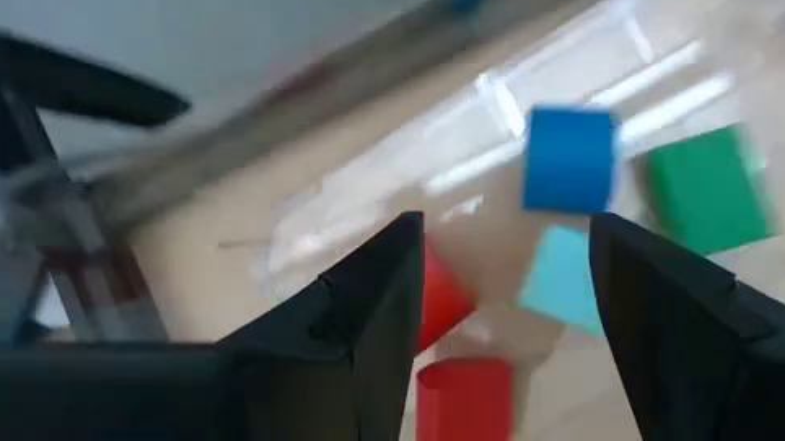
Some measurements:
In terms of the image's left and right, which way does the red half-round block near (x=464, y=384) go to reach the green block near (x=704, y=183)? Right
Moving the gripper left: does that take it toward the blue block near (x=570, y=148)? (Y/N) N
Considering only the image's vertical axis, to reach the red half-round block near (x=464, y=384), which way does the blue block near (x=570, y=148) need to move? Down
